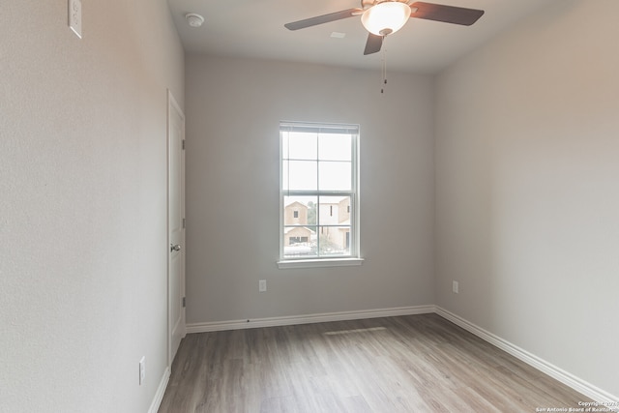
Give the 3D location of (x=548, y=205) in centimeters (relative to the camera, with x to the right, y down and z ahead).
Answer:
(184, -1, 235)

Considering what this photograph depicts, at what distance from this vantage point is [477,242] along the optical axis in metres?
3.07

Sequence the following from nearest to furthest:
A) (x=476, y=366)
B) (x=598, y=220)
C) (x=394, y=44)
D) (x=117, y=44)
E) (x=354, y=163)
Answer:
(x=117, y=44) → (x=598, y=220) → (x=476, y=366) → (x=394, y=44) → (x=354, y=163)

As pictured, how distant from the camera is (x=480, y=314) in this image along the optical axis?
3025 millimetres

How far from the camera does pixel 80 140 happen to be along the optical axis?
3.45ft

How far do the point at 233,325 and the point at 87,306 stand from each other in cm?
225

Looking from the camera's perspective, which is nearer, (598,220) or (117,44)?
(117,44)

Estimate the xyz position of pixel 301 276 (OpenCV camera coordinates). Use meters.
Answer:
(-0.09, 0.76, 3.34)

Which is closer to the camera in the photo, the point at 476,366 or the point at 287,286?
the point at 476,366

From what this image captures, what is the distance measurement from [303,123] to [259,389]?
2507 millimetres

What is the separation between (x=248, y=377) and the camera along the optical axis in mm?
2311

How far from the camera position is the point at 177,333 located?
9.09ft

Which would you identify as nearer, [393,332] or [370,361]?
[370,361]

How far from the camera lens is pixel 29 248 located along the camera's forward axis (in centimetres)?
79

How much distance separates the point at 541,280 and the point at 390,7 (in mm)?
2310

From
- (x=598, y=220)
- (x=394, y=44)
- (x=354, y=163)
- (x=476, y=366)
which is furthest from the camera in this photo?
(x=354, y=163)

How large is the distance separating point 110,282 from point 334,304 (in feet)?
8.27

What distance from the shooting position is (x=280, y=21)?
254 centimetres

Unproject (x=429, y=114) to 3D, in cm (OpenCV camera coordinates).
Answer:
(145, -110, 367)

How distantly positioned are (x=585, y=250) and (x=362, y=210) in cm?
192

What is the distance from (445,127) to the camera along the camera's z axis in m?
3.50

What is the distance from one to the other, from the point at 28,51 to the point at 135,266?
1120 mm

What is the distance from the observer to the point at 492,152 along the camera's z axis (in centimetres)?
288
